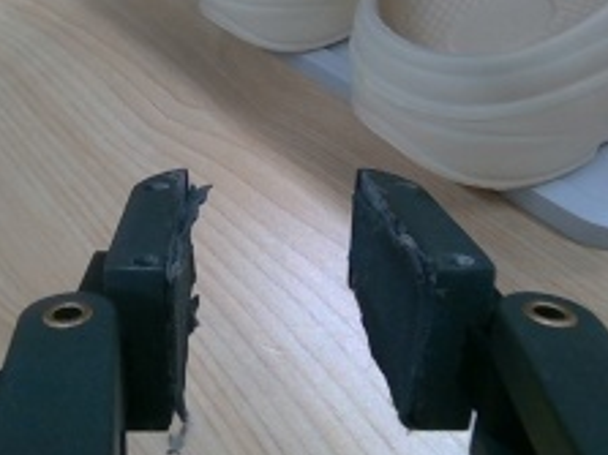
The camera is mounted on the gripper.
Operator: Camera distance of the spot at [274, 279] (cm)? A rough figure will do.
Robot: 22 cm
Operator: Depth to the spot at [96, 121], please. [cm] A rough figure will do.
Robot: 27 cm
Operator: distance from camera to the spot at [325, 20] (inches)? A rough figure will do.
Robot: 10 in
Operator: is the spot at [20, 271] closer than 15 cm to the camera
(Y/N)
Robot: N
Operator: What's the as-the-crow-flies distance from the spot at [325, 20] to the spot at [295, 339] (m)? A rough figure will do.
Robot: 0.13 m
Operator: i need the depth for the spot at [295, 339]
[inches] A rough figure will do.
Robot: 8 in
